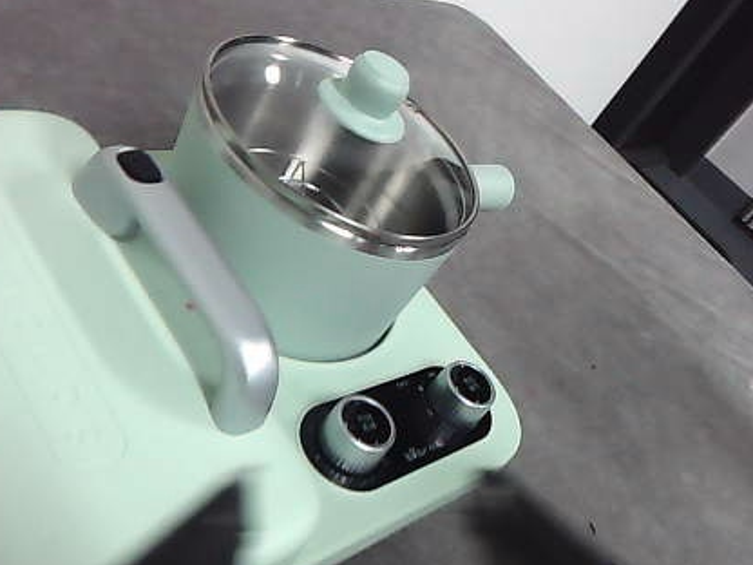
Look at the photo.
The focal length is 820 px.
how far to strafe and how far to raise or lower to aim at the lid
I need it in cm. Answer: left 2.1 cm; up 0.7 cm
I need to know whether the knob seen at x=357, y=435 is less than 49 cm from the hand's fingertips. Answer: yes
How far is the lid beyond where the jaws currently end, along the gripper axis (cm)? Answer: around 30.3 cm
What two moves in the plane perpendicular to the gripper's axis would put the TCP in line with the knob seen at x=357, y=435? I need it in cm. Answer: left 0.5 cm; down 12.4 cm
